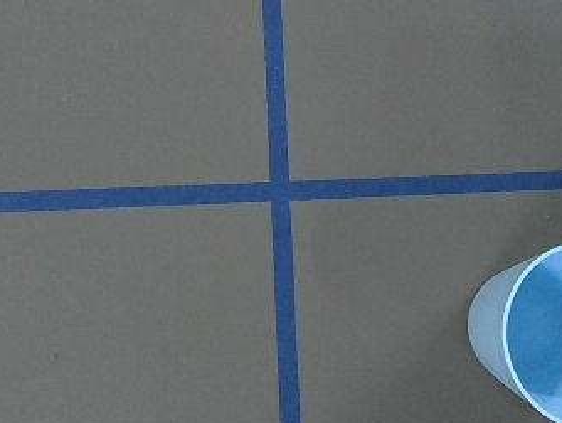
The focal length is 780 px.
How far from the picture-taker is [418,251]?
15.99 inches

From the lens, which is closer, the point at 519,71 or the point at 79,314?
the point at 79,314

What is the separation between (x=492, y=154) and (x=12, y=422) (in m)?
0.275

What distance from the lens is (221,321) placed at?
0.396 meters

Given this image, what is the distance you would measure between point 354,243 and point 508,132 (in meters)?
0.104

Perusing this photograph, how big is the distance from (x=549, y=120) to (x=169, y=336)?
23.1cm

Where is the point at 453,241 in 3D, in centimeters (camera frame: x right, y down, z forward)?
(9.0, 1.6, 40.8)

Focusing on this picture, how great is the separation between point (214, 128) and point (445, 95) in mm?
125

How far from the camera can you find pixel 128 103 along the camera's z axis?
40.2 centimetres

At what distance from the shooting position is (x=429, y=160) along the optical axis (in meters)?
0.411

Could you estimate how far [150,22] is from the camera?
406mm

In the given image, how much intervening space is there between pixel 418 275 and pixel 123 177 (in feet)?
0.521

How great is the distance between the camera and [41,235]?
1.292 feet

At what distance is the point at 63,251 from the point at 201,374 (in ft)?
0.299

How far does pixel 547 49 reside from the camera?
0.420 m

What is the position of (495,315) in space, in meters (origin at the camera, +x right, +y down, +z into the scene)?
(0.095, 0.046, 0.347)

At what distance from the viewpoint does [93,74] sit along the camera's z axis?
402mm

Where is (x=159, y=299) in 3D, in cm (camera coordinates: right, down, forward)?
(-6.0, 4.3, 39.5)

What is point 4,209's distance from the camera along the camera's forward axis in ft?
1.292
